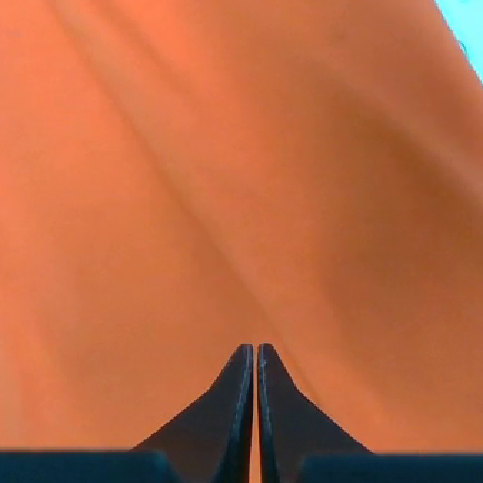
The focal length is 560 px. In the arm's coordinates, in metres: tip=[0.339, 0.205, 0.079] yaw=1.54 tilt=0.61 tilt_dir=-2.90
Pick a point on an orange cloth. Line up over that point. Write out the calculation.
Orange cloth: at (105, 162)
Where the gripper would land: (288, 287)
Gap right in the picture ~ -0.069 m
Gap up in the picture ~ 0.045 m
Picture right, in the arm's axes = (cos(yaw), sin(yaw)) = (cos(1.54), sin(1.54)) = (0.031, 1.000)
Picture up, in the arm's axes = (-sin(yaw), cos(yaw)) = (-1.000, 0.031)
Move = gap right * picture right + gap up * picture up = -0.069 * (0.031, 1.000) + 0.045 * (-1.000, 0.031) = (-0.047, -0.068) m
Target = tip + move = (0.339, 0.205) + (-0.047, -0.068) = (0.292, 0.137) m
Distance to move = sqrt((-0.047)**2 + (-0.068)**2) = 0.083 m
Lined up before the move (within 0.02 m)? 0.083 >= 0.02, so no
